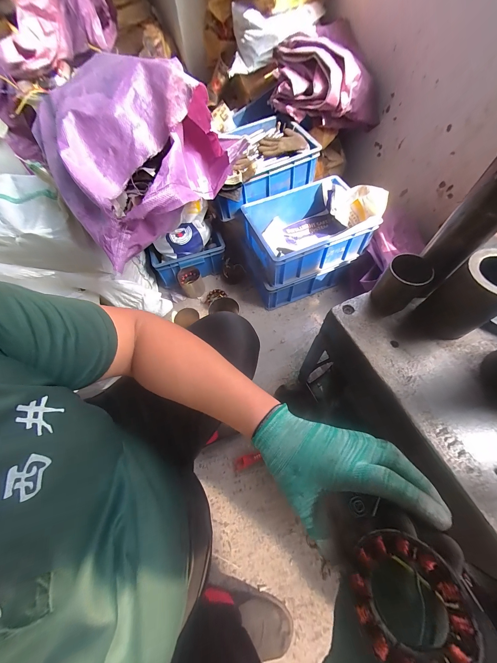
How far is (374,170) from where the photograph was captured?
3.616 feet

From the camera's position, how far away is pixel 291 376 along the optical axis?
87.9cm

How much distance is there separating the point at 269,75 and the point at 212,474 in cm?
151.3

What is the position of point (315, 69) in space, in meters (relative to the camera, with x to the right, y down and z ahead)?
(0.214, -0.835, 0.783)

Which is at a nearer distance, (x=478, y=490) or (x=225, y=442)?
(x=478, y=490)

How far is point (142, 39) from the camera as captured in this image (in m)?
1.137

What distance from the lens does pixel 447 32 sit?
0.737 metres

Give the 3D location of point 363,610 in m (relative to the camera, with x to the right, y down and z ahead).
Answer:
(0.094, 0.228, 0.201)

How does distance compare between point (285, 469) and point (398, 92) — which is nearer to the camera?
point (285, 469)

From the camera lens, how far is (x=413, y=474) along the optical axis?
22.5cm

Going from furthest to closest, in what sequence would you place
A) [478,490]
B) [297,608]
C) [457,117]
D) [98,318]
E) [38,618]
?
[457,117] → [297,608] → [478,490] → [98,318] → [38,618]

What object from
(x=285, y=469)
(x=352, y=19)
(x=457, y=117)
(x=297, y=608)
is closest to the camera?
(x=285, y=469)

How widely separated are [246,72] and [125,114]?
0.793 meters

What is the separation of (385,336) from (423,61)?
1008 mm

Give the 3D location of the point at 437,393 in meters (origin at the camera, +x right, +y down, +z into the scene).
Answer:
(0.315, 0.104, 0.410)

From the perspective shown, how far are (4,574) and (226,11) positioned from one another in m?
1.794

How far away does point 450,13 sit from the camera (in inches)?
28.37

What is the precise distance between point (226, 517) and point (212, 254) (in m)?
0.900

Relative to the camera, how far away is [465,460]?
363 mm

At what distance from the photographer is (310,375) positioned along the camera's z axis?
2.729ft

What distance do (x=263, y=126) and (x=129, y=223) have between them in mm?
791

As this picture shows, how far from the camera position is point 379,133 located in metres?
1.022

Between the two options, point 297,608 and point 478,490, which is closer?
point 478,490
